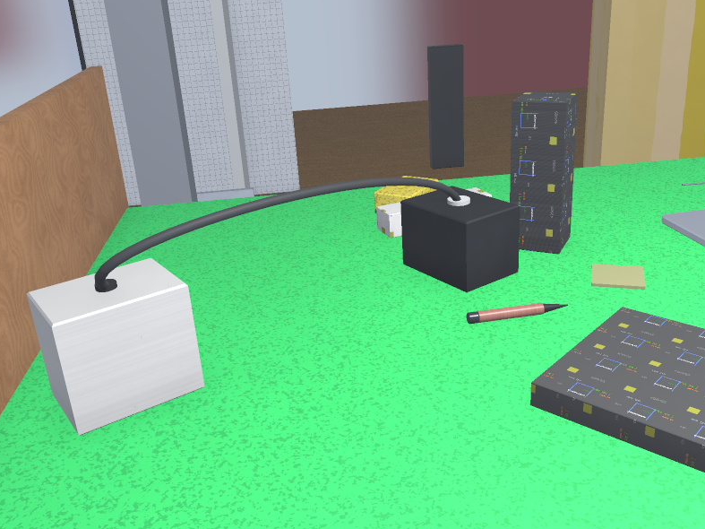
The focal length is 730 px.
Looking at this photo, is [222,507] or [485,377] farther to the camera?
[485,377]

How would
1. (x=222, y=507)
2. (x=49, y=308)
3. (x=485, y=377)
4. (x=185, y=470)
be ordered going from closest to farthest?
(x=222, y=507), (x=185, y=470), (x=49, y=308), (x=485, y=377)

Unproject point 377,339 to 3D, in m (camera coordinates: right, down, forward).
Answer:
(0.028, 0.083, 0.815)

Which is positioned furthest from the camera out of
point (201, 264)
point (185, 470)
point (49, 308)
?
point (201, 264)

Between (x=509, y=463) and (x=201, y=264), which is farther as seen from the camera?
(x=201, y=264)

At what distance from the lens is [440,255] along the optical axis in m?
0.930

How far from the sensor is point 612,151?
7.904 feet

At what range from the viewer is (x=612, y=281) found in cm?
90.3

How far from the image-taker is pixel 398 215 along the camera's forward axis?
1093 millimetres

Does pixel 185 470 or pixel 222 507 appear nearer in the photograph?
pixel 222 507

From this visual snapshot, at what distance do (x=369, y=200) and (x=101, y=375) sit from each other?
69.1 centimetres

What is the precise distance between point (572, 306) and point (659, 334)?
0.449ft

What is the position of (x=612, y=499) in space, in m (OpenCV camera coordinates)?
(0.198, 0.179, 0.559)

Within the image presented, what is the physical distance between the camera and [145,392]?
0.705m

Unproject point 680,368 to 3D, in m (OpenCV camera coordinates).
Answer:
(0.300, 0.096, 0.673)

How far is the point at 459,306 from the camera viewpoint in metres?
0.878

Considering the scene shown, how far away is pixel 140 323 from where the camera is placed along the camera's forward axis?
0.681 metres

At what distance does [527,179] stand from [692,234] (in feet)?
0.817

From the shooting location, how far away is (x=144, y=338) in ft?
2.259

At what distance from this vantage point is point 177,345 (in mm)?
711

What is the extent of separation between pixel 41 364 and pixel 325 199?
2.013ft

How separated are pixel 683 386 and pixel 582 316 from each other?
0.195 m

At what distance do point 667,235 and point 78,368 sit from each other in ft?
2.638
